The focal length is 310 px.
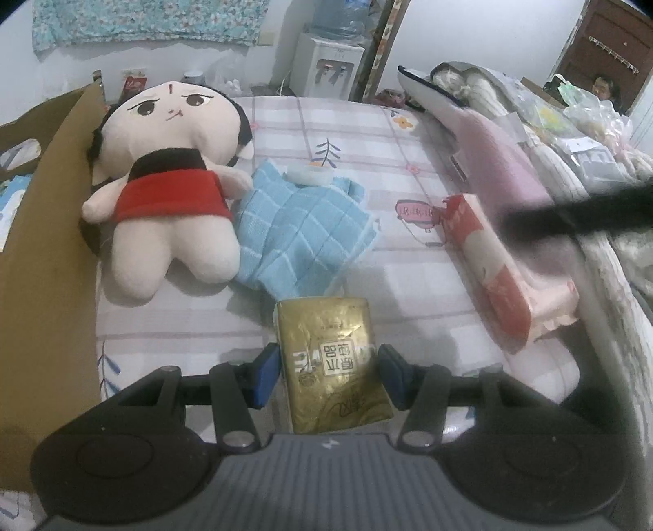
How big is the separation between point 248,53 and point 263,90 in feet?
0.769

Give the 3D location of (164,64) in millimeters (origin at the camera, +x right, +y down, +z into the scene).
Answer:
(-840, -1090, 1102)

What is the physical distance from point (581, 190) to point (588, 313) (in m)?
0.160

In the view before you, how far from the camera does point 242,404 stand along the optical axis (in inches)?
3.03

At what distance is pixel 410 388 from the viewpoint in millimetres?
103

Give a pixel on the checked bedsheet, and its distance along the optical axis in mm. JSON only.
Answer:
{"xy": [367, 135], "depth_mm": 433}

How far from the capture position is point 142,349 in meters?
0.194

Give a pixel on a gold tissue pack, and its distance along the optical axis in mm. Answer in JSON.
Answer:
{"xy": [330, 360], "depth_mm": 150}

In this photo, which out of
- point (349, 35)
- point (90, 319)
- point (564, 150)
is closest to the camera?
point (90, 319)

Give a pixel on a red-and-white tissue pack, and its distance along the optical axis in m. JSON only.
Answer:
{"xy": [489, 261], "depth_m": 0.289}

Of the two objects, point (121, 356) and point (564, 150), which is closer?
point (121, 356)

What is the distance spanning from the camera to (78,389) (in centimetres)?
13.7

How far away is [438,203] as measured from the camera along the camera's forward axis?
382mm

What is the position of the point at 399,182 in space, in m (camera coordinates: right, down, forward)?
(0.092, -0.129, 0.387)

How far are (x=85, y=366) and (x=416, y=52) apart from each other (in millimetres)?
1969

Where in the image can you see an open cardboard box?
(44, 244)

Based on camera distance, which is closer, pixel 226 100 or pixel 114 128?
pixel 114 128

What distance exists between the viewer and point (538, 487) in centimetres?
3.7

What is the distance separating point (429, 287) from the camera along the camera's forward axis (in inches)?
11.54

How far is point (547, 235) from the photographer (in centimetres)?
11.4

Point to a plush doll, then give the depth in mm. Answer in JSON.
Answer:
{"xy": [171, 175], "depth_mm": 199}

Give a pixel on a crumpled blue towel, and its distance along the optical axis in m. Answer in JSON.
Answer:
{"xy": [302, 228], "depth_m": 0.251}

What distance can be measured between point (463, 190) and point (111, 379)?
0.482m
